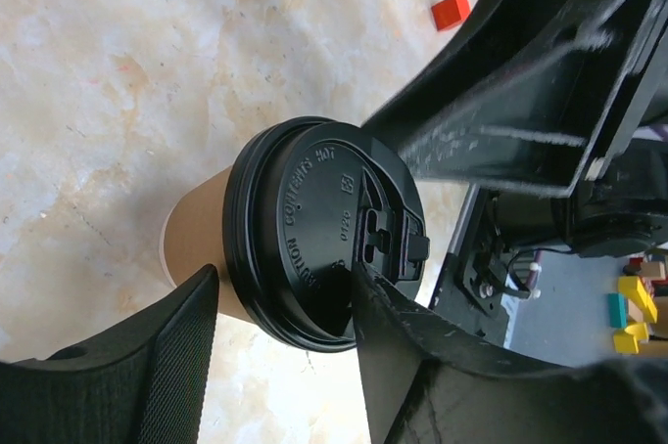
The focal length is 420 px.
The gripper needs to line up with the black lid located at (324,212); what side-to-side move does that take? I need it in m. Just about 0.014 m right.
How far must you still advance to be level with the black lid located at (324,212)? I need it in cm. 1.2 cm more.
